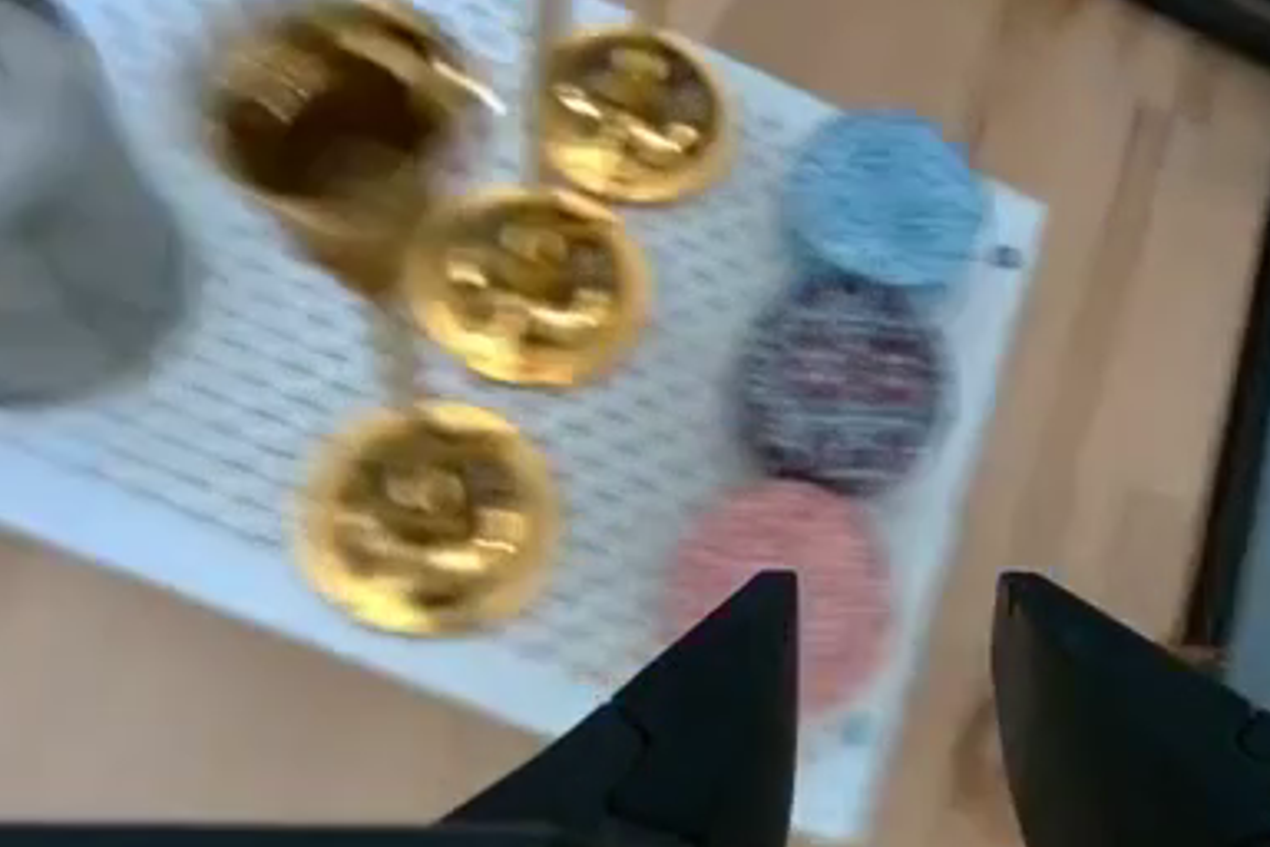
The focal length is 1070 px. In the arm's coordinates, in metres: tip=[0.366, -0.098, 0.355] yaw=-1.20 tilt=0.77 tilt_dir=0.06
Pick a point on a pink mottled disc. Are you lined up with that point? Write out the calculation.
Pink mottled disc: at (788, 524)
Going straight down, the gripper lands at: (569, 791)
Offset right in the picture ≈ 0.036 m
Offset up in the picture ≈ 0.059 m
Picture right, in the arm's axes = (cos(yaw), sin(yaw)) = (cos(-1.20), sin(-1.20)) = (0.362, -0.932)
Picture up, in the arm's axes = (-sin(yaw), cos(yaw)) = (0.932, 0.362)
Move = offset right × picture right + offset up × picture up = 0.036 × (0.362, -0.932) + 0.059 × (0.932, 0.362) = (0.068, -0.012) m
Target = tip + move = (0.366, -0.098) + (0.068, -0.012) = (0.434, -0.110) m
Distance to move = √(0.068² + (-0.012)²) = 0.069 m
Lined up (within 0.02 m)? 0.069 ≥ 0.02, so no
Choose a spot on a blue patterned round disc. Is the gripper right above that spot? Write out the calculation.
Blue patterned round disc: at (884, 190)
Going straight down, the gripper lands at: (569, 791)
Offset right in the picture ≈ 0.065 m
Offset up in the picture ≈ 0.168 m
Picture right, in the arm's axes = (cos(yaw), sin(yaw)) = (cos(-1.20), sin(-1.20)) = (0.362, -0.932)
Picture up, in the arm's axes = (-sin(yaw), cos(yaw)) = (0.932, 0.362)
Move = offset right × picture right + offset up × picture up = 0.065 × (0.362, -0.932) + 0.168 × (0.932, 0.362) = (0.180, 0.000) m
Target = tip + move = (0.366, -0.098) + (0.180, 0.000) = (0.546, -0.098) m
Distance to move = √(0.180² + 0.000²) = 0.180 m
Lined up (within 0.02 m)? 0.180 ≥ 0.02, so no
